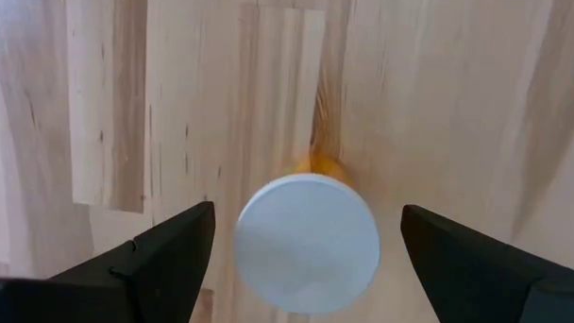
How far is the spot at x=275, y=55 from where the picture was taken? Answer in a sentence.

From the lens, the spot at x=275, y=55 is about 5.8 inches away.

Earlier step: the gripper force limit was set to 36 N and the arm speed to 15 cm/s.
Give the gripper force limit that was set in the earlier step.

36 N

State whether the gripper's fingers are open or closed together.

Open

Which object lies further away from the lens, the spot at x=226, y=250 or the spot at x=317, y=298? Answer in a sentence.

Comparing how far the spot at x=226, y=250 and the spot at x=317, y=298 are from the camera, the farther is the spot at x=226, y=250.

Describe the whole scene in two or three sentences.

A round white cap is seen from above, with a bit of translucent orange showing behind it, over a light wooden surface made of joined strips. Two black gripper fingers reach in from the lower left and lower right, one on each side of the cap.

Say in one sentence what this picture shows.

The picture shows a white-capped object with some orange visible, between two black gripper fingers above a wooden surface.

Which is at a greater distance from the camera, the spot at x=474, y=225 or the white cap at pixel x=306, y=242? Answer in a sentence.

In this photo, of the spot at x=474, y=225 and the white cap at pixel x=306, y=242, the more distant one is the spot at x=474, y=225.

How far do you reckon the white cap at pixel x=306, y=242 is from the spot at x=275, y=55? Answer in a sentence.

The 3D distance between the white cap at pixel x=306, y=242 and the spot at x=275, y=55 comes to 3.7 inches.

